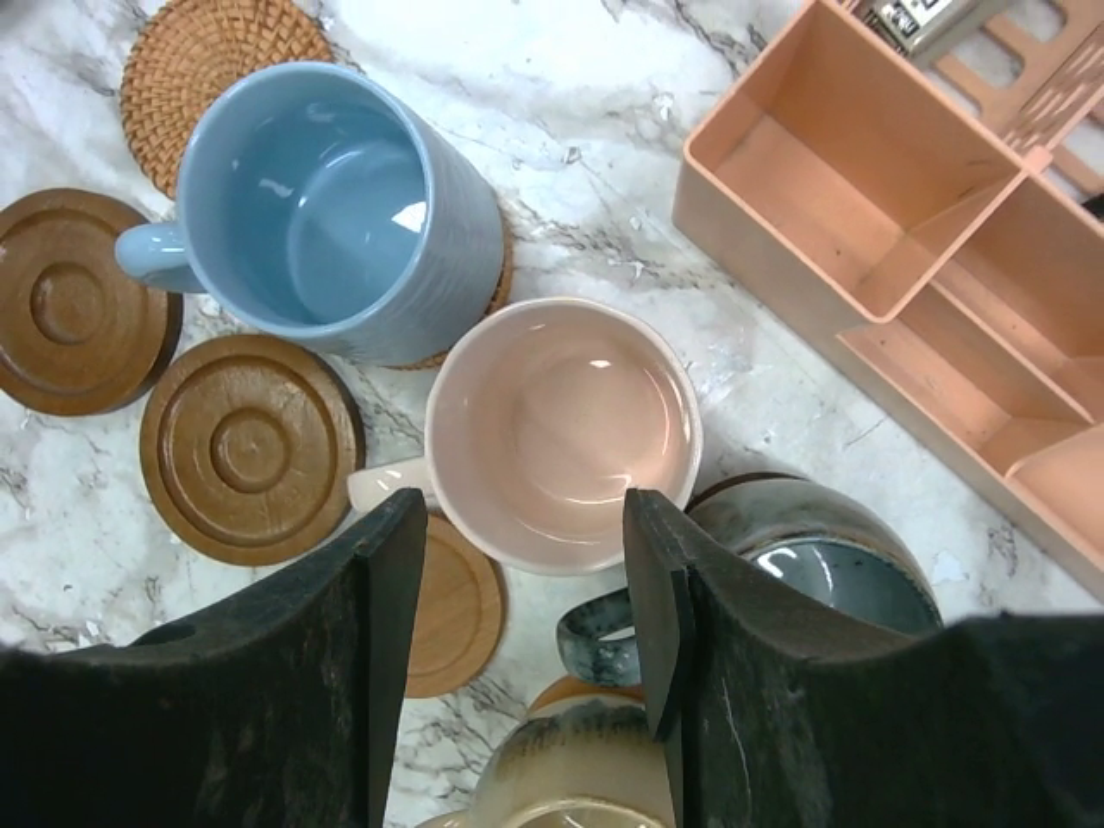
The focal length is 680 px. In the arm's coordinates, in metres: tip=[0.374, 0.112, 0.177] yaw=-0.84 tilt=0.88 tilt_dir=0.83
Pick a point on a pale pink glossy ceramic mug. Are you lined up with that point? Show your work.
Pale pink glossy ceramic mug: pixel (564, 406)
Going straight down, the gripper lands at: (576, 455)
Gap right in the picture ~ -0.005 m
Gap up in the picture ~ 0.022 m
Picture right, in the arm's axes = (cos(yaw), sin(yaw)) = (cos(-0.84), sin(-0.84)) = (0.667, -0.745)
Picture up, in the arm's axes = (-sin(yaw), cos(yaw)) = (0.745, 0.667)
Move = gap right * picture right + gap up * picture up = -0.005 * (0.667, -0.745) + 0.022 * (0.745, 0.667) = (0.013, 0.018) m
Goal = tip + move = (0.374, 0.112) + (0.013, 0.018) = (0.387, 0.130) m
Distance to move = sqrt(0.013**2 + 0.018**2) = 0.022 m
Lined up (within 0.02 m)? 0.022 >= 0.02, so no
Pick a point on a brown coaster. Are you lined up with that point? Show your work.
Brown coaster: pixel (90, 337)
Going straight down, the gripper lands at: (576, 455)
Gap right in the picture ~ -0.237 m
Gap up in the picture ~ 0.056 m
Picture right, in the arm's axes = (cos(yaw), sin(yaw)) = (cos(-0.84), sin(-0.84)) = (0.667, -0.745)
Picture up, in the arm's axes = (-sin(yaw), cos(yaw)) = (0.745, 0.667)
Move = gap right * picture right + gap up * picture up = -0.237 * (0.667, -0.745) + 0.056 * (0.745, 0.667) = (-0.116, 0.214) m
Goal = tip + move = (0.374, 0.112) + (-0.116, 0.214) = (0.258, 0.326) m
Distance to move = sqrt((-0.116)**2 + 0.214**2) = 0.243 m
Lined up (within 0.02 m)? 0.243 >= 0.02, so no
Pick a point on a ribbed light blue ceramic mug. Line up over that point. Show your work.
Ribbed light blue ceramic mug: pixel (335, 225)
Going straight down, the gripper lands at: (576, 455)
Gap right in the picture ~ -0.107 m
Gap up in the picture ~ 0.103 m
Picture right, in the arm's axes = (cos(yaw), sin(yaw)) = (cos(-0.84), sin(-0.84)) = (0.667, -0.745)
Picture up, in the arm's axes = (-sin(yaw), cos(yaw)) = (0.745, 0.667)
Move = gap right * picture right + gap up * picture up = -0.107 * (0.667, -0.745) + 0.103 * (0.745, 0.667) = (0.005, 0.148) m
Goal = tip + move = (0.374, 0.112) + (0.005, 0.148) = (0.379, 0.260) m
Distance to move = sqrt(0.005**2 + 0.148**2) = 0.148 m
Lined up already (within 0.02 m)? 0.148 >= 0.02, so no
